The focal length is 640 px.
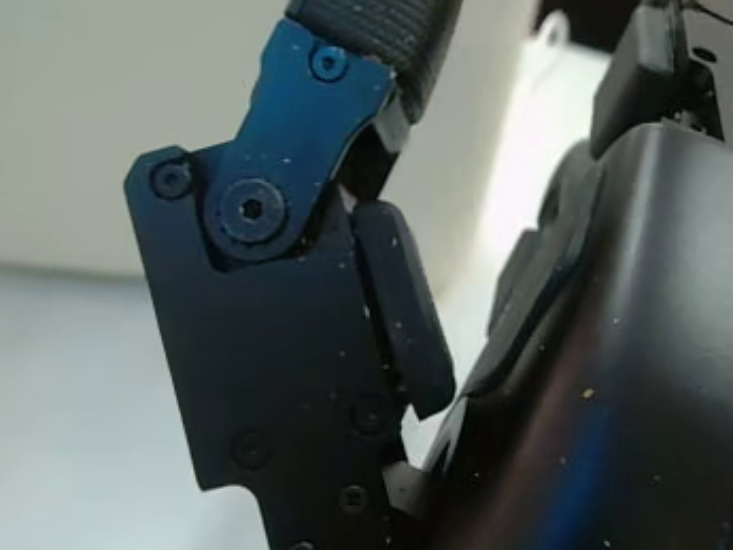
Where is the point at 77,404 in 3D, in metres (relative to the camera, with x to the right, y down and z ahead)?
(-0.113, 0.051, 0.267)

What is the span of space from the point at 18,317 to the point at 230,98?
143mm

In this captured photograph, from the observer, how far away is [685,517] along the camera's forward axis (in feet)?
0.16

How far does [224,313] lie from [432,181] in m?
0.17

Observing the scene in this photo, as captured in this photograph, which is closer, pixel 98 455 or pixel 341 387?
pixel 341 387

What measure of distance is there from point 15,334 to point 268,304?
0.839 ft

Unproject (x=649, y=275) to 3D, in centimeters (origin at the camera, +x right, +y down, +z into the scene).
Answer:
(2.8, 0.0, 6.0)

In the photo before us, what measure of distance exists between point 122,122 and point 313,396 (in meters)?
0.20

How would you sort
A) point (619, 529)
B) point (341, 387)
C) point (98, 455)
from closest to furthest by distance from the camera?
point (619, 529) < point (341, 387) < point (98, 455)

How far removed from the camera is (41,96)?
0.790ft

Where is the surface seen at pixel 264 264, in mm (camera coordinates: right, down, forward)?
(-11, -1, 72)

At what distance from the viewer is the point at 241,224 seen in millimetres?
73

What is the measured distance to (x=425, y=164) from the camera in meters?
0.23

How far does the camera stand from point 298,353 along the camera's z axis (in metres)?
0.07

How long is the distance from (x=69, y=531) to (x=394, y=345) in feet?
0.68

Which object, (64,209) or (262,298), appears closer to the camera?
(262,298)

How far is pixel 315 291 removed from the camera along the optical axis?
2.83 inches

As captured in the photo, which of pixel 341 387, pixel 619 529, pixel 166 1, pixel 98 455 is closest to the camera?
pixel 619 529

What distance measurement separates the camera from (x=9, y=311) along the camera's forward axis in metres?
0.30

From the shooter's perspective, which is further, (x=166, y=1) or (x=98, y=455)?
(x=98, y=455)

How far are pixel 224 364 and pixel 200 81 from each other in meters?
0.18

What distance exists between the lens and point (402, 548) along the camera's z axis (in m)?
0.07

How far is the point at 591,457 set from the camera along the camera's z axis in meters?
0.05
